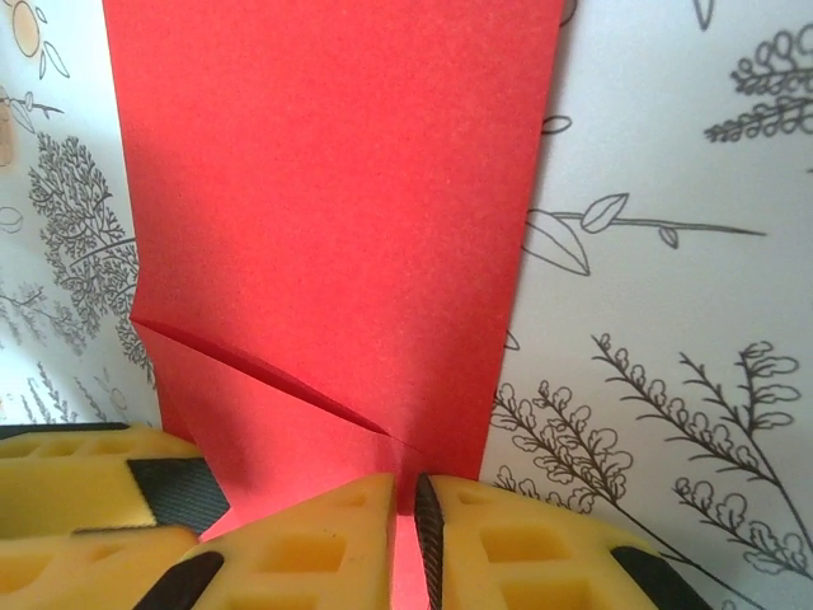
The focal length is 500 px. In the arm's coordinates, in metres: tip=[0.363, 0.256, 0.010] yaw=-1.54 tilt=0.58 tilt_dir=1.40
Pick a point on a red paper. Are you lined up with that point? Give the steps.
Red paper: at (330, 191)
Spot straight below the gripper: (416, 493)
Gap right in the image ~ -0.015 m
Gap up in the image ~ 0.055 m
Image right, in the arm's axes = (cos(yaw), sin(yaw)) = (cos(-1.54), sin(-1.54)) = (0.031, -1.000)
Image up, in the arm's axes = (-sin(yaw), cos(yaw)) = (1.000, 0.031)
Move = gap right * image right + gap up * image up = -0.015 * (0.031, -1.000) + 0.055 * (1.000, 0.031) = (0.055, 0.017) m
Goal = tip + move = (0.363, 0.256) + (0.055, 0.017) = (0.418, 0.273) m
Length of the move = sqrt(0.055**2 + 0.017**2) = 0.058 m
Lined up (within 0.02 m)? 0.058 >= 0.02, so no
